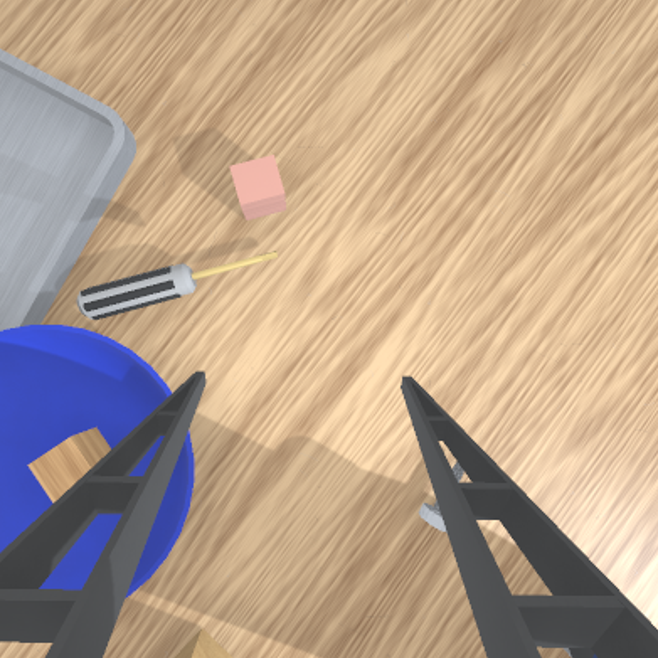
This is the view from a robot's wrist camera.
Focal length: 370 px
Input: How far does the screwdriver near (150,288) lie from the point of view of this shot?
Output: 215 mm
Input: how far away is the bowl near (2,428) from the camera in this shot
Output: 214 mm
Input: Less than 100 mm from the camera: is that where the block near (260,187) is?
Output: no
